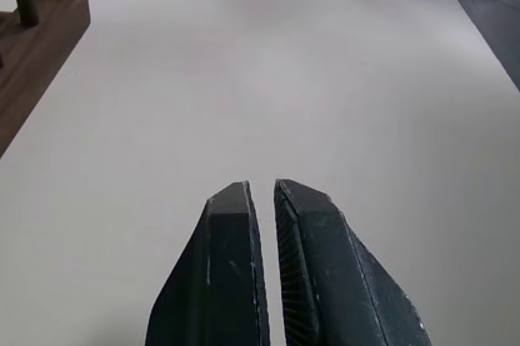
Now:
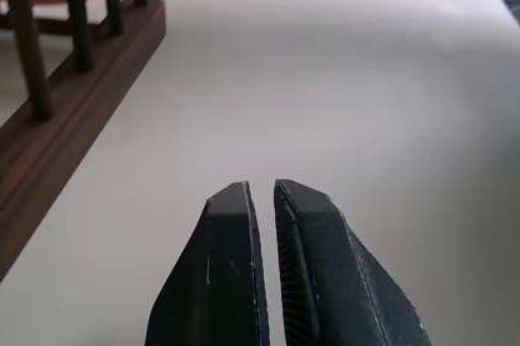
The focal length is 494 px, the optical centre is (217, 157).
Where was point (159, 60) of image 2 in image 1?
[83, 53]
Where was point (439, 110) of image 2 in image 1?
[381, 97]
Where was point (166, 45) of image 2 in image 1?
[90, 36]
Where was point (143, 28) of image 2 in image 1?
[61, 17]
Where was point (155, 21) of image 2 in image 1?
[76, 10]
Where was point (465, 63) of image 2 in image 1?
[406, 45]
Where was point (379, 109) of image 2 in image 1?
[319, 98]
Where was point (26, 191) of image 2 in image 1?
out of view
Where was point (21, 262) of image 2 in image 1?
out of view
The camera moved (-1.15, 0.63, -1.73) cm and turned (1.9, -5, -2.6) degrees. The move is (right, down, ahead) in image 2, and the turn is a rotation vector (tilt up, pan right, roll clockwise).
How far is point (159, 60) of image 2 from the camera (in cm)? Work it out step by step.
Match in image 1: (83, 53)
Lens distortion: small
With the camera's turn undone = (83, 53) rotated by (-1.9, 5, 2.6) degrees = (133, 67)
Disparity in x = 133 − 159 = -26 px
Pixels from centre = 133 − 217 = -84 px
Depth = (focal length × move right − pixels from centre × move ahead) ÷ disparity = (494 × (-1.15) − (-84) × (-1.73)) ÷ (-26) = (-568.1 − 145.32) ÷ (-26) = -713.42 ÷ (-26) = 27.4 cm
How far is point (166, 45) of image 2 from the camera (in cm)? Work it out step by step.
Match in image 1: (90, 36)
Lens distortion: small
With the camera's turn undone = (90, 36) rotated by (-1.9, 5, 2.6) degrees = (141, 51)
Disparity in x = 141 − 166 = -25 px
Pixels from centre = 141 − 217 = -76 px
Depth = (focal length × move right − pixels from centre × move ahead) ÷ disparity = (494 × (-1.15) − (-76) × (-1.73)) ÷ (-25) = (-568.1 − 131.48) ÷ (-25) = -699.58 ÷ (-25) = 28.0 cm
